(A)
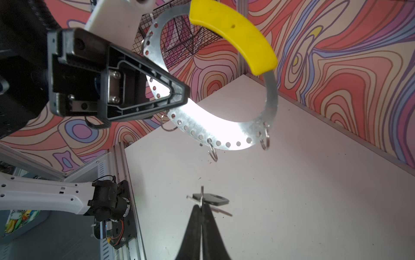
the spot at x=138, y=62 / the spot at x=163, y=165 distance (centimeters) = 48.6
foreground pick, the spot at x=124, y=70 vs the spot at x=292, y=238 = spot at x=124, y=70
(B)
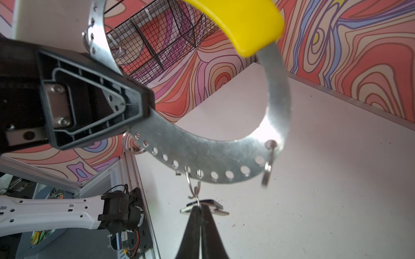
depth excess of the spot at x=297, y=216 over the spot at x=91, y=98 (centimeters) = 25.8
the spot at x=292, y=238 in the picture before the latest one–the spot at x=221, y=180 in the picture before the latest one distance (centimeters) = 22.1
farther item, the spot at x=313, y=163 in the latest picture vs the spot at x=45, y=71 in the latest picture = spot at x=313, y=163 in the latest picture
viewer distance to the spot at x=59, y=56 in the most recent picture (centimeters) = 8.4
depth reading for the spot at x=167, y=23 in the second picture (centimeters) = 48.8
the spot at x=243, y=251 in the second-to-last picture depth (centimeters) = 36.7
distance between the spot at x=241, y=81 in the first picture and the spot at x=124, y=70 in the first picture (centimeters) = 71.7
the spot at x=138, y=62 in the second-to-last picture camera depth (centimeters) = 13.3
